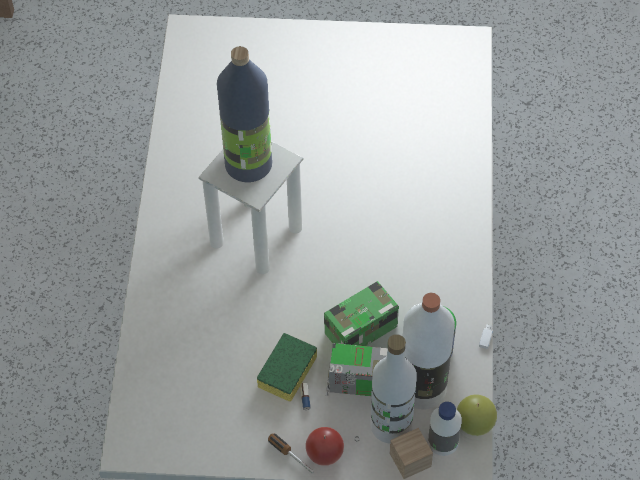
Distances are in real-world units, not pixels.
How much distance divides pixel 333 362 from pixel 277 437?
0.551 feet

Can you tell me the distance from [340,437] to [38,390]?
3.939ft

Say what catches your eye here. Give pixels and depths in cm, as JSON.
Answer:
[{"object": "block", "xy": [411, 453], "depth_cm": 270.0}]

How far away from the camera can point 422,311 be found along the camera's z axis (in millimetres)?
2592

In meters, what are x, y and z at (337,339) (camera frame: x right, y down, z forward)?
(0.032, 0.184, 2.849)

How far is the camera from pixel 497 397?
3.671m

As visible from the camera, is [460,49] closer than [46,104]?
Yes

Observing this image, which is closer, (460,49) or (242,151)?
(242,151)

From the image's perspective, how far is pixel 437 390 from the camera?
2.762 metres

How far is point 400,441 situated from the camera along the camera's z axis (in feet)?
8.902

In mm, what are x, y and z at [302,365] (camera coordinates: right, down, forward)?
(-32, 230, 2822)

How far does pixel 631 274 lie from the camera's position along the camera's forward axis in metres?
3.859

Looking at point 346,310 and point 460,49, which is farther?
point 460,49

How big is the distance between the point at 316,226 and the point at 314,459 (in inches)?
20.62

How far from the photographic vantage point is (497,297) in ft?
12.550

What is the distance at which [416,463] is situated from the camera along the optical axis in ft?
8.866

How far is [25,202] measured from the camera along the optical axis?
3.999 meters

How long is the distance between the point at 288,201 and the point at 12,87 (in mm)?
1528
